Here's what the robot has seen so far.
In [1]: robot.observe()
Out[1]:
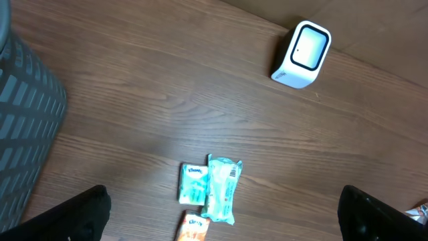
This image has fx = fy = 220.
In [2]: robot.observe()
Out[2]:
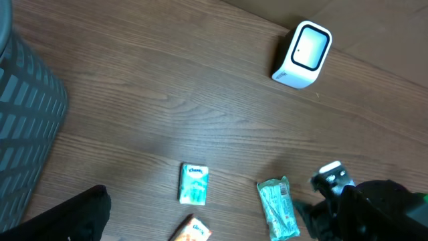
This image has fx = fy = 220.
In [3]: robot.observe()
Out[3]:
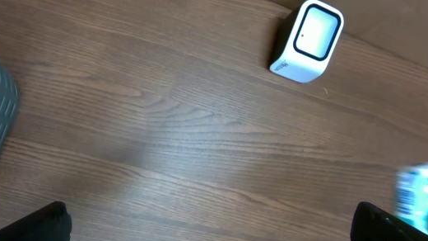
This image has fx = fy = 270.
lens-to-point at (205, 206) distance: 45.6 cm
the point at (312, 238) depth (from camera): 51.4 cm
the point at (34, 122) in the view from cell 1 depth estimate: 28.5 cm
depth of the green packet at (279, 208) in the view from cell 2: 45.4 cm
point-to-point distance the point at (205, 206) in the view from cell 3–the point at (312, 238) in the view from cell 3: 22.3 cm
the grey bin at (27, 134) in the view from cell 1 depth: 27.6 cm
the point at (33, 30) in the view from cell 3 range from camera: 40.2 cm
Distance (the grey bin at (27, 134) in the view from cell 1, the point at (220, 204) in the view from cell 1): 32.7 cm
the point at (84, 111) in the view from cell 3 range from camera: 41.3 cm
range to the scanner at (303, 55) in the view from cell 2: 46.2 cm
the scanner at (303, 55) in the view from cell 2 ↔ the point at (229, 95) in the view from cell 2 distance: 17.9 cm
